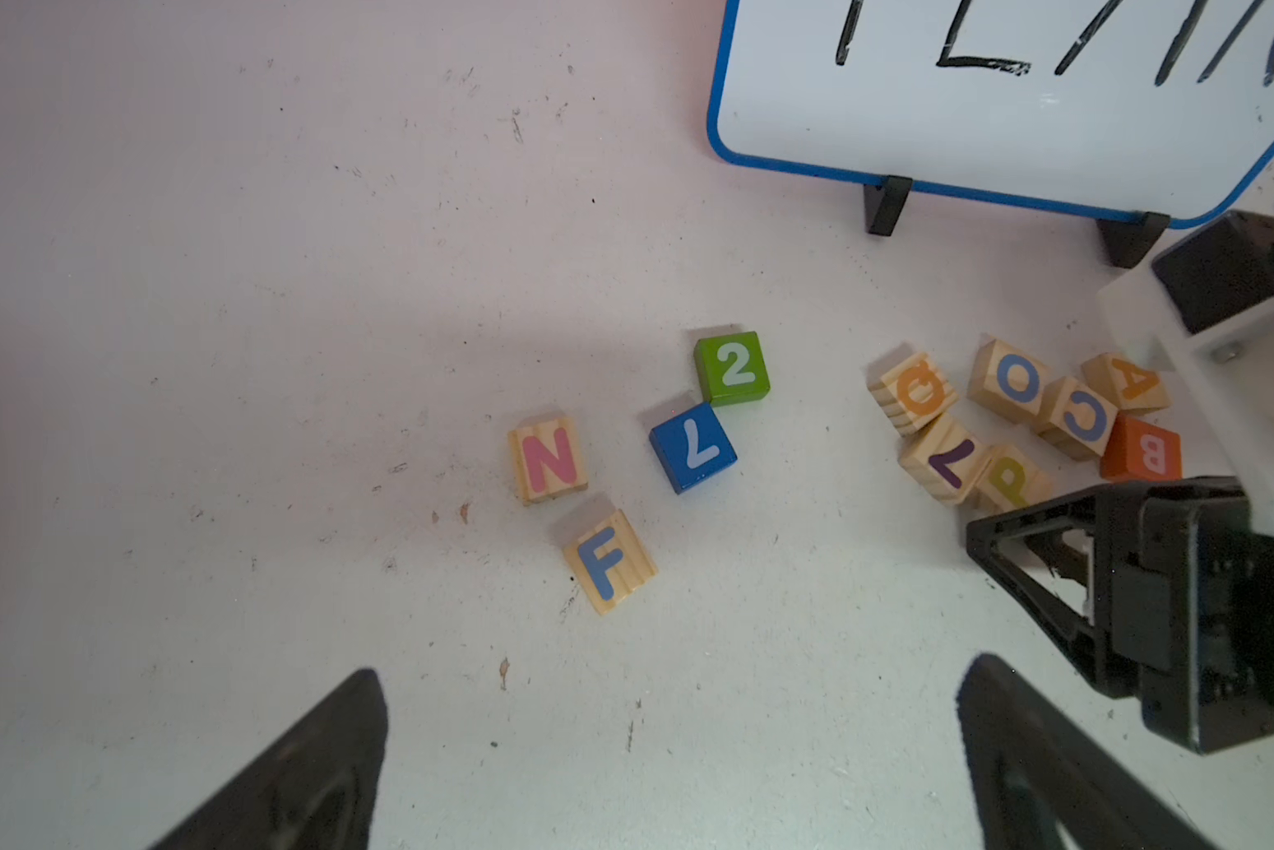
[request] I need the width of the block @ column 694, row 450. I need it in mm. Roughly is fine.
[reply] 31 millimeters
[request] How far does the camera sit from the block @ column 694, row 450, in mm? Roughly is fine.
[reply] That's 246 millimeters.
